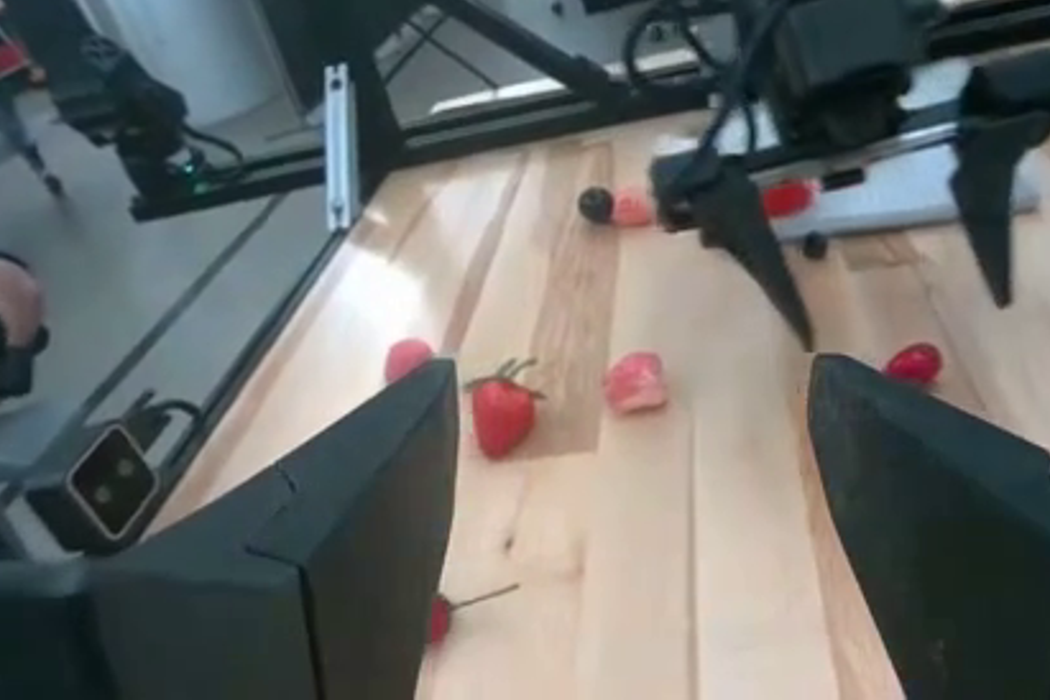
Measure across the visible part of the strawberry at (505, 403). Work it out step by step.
Real span ≈ 3.7 cm
Opposite edges: (498, 368), (514, 446)
Apparent span = √((514 - 498)² + (446 - 368)²) = 80 px
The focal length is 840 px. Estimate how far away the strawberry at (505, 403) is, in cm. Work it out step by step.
Depth = focal length · real span / apparent span = 840 · 3.7 / 80 = 38.9 cm
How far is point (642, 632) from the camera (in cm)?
29.6
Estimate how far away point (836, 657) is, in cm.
26.9
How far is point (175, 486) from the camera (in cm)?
43.8
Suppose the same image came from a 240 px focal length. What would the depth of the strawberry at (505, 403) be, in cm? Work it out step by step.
Depth = focal length · real span / apparent span = 240 · 3.7 / 80 = 11.1 cm
